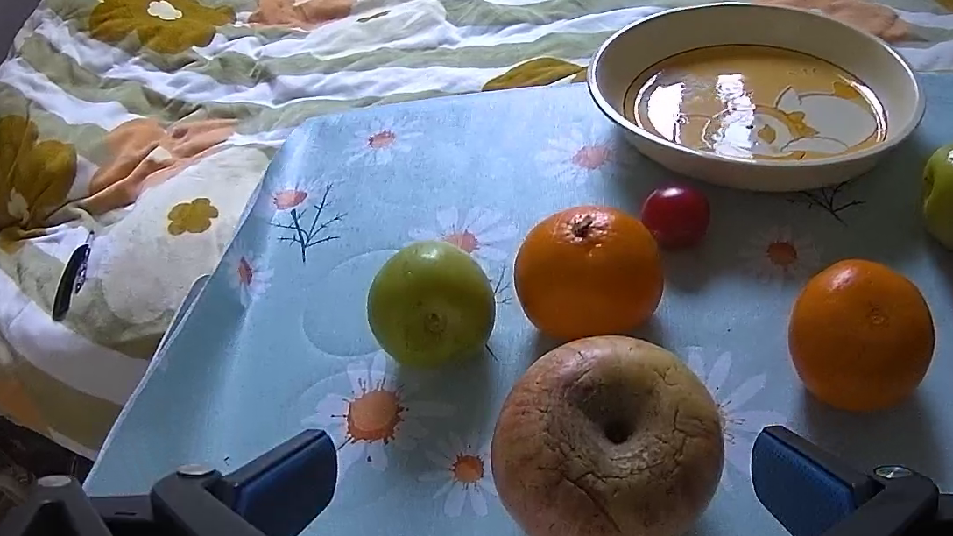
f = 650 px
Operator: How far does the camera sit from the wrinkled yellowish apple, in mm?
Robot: 182
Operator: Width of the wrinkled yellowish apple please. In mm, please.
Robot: 69
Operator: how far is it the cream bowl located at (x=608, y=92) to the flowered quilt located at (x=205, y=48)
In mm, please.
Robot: 999
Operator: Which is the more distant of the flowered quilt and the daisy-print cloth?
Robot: flowered quilt
